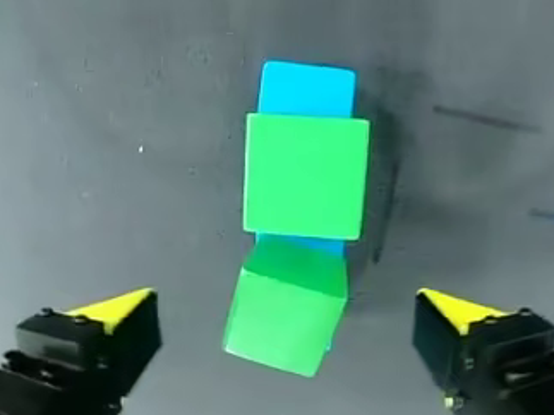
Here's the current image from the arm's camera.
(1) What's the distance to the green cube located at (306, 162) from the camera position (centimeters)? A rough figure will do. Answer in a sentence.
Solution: Seen from the camera, the green cube located at (306, 162) lies at a depth of 9 cm.
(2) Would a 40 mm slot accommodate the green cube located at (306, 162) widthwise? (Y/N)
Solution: Y.
